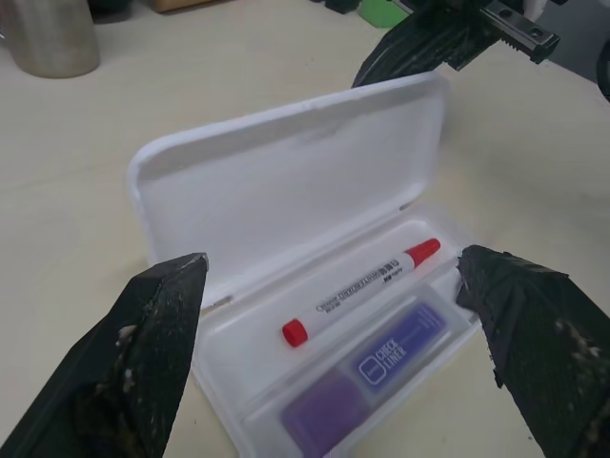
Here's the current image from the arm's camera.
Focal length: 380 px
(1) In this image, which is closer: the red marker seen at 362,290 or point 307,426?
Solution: point 307,426
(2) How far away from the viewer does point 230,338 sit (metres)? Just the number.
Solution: 0.202
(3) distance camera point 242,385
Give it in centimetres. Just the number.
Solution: 18.7
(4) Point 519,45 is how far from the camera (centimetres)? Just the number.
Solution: 18.6
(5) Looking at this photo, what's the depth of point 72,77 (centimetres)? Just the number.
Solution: 34.8
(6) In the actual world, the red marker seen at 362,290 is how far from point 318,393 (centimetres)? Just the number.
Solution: 6.6
